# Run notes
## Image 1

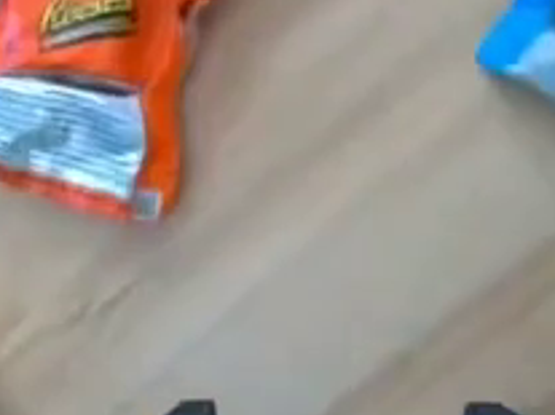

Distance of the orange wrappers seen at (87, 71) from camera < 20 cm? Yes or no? no
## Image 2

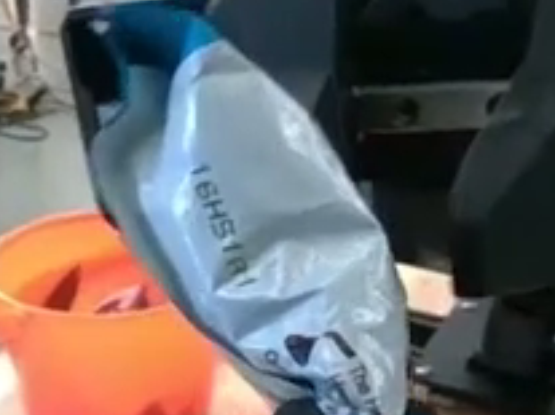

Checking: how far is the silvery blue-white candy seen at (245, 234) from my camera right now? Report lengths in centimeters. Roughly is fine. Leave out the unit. 11
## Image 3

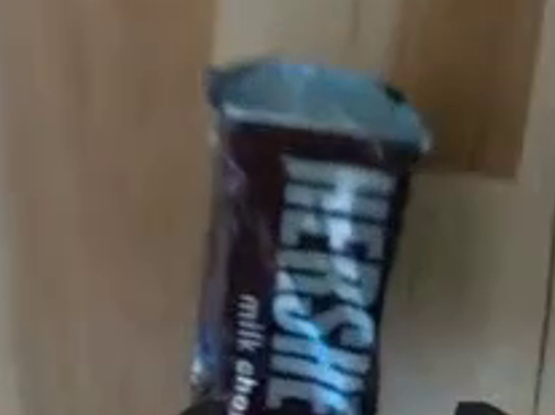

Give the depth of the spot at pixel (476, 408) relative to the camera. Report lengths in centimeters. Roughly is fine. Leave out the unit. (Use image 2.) 57
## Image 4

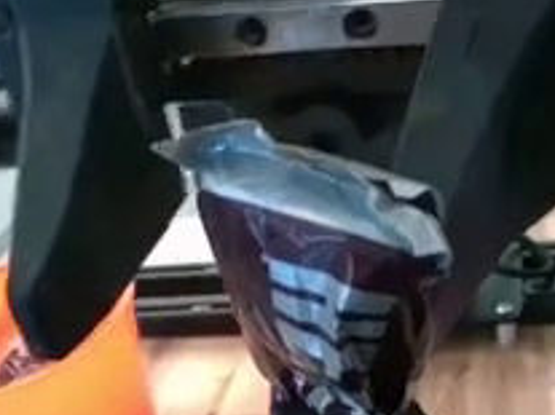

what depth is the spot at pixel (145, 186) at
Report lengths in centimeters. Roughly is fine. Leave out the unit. 15
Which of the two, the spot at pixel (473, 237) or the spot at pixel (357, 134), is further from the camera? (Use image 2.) spot at pixel (357, 134)
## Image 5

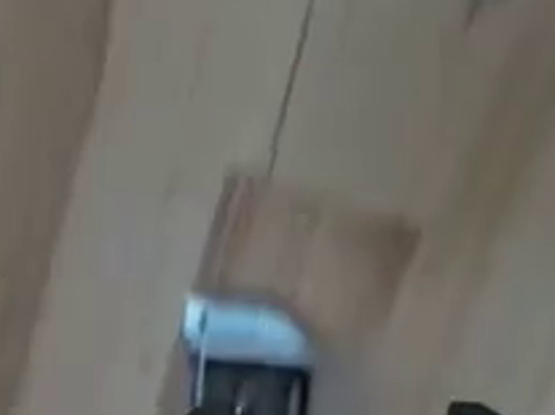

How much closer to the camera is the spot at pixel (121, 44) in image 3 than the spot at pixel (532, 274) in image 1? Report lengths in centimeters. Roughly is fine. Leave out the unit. 9
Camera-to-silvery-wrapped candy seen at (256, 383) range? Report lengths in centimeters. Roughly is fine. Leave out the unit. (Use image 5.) 20
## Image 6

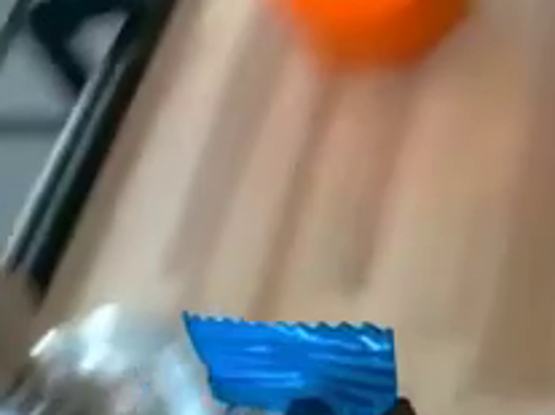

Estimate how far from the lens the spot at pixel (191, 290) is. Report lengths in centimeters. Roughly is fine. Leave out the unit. 44
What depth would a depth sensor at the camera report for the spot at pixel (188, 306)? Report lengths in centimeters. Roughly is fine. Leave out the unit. 44
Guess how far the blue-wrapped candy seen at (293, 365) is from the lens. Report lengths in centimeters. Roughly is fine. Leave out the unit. 11
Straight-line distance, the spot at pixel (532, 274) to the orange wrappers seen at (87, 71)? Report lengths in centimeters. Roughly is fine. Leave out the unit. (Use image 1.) 13
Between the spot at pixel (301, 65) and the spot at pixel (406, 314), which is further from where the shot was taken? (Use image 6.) spot at pixel (301, 65)
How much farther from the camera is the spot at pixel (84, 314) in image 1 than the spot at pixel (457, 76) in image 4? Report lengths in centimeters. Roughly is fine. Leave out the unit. 14
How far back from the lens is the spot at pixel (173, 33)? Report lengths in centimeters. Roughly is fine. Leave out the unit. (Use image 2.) 12
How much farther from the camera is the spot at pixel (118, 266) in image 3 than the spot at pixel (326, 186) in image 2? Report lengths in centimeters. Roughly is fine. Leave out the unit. 3
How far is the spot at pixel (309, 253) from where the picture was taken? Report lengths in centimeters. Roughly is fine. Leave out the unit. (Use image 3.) 12
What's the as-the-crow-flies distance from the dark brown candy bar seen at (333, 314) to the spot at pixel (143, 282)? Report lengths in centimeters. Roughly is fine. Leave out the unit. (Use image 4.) 65
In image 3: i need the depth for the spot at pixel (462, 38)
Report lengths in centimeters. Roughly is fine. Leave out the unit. 12
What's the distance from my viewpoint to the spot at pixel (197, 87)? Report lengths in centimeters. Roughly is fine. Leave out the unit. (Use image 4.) 18
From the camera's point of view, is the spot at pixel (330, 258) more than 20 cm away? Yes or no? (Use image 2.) no
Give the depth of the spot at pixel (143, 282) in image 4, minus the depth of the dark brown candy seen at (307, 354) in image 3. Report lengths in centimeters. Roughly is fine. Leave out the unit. 59
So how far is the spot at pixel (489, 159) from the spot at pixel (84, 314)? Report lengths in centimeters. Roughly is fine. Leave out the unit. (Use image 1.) 12
